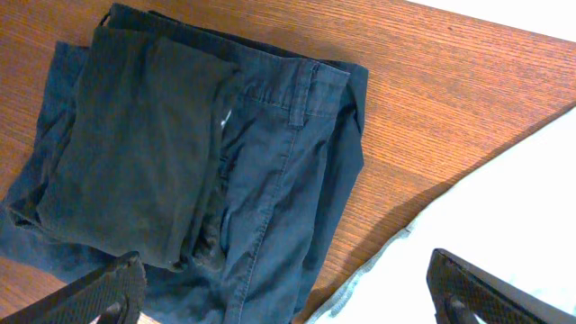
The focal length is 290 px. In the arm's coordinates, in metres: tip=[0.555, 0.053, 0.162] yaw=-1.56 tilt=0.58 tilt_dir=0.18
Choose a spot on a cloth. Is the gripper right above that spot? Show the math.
Cloth: at (500, 220)
Where the gripper would land: (307, 226)
Offset right in the picture ≈ 0.157 m
Offset up in the picture ≈ 0.003 m
Picture right, in the arm's axes = (cos(yaw), sin(yaw)) = (cos(-1.56), sin(-1.56)) = (0.011, -1.000)
Picture up, in the arm's axes = (-sin(yaw), cos(yaw)) = (1.000, 0.011)
Move = offset right × picture right + offset up × picture up = 0.157 × (0.011, -1.000) + 0.003 × (1.000, 0.011) = (0.005, -0.157) m
Target = tip + move = (0.555, 0.053) + (0.005, -0.157) = (0.560, -0.104) m
Distance to move = √(0.005² + (-0.157)²) = 0.157 m
Lined up (within 0.02 m)? 0.157 ≥ 0.02, so no
